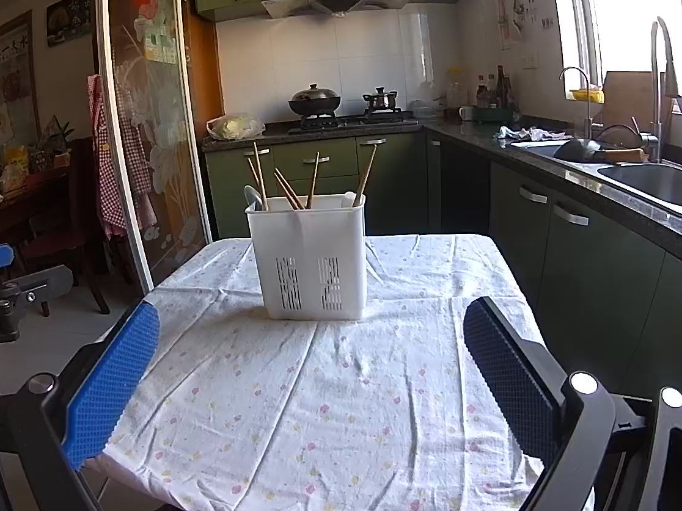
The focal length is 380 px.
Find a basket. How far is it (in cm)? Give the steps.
Position in the image: (308, 254)
Opposite edges: (255, 257), (364, 256)
Size in pixels = √((364 - 255)² + (257 - 256)²) = 109 px
Actual size ≈ 13.8 cm
Depth = focal length · actual size / size in pixels = 380 · 13.8 / 109 = 48.1 cm
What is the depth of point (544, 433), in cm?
6.3
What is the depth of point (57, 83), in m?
2.616
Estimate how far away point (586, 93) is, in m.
1.211
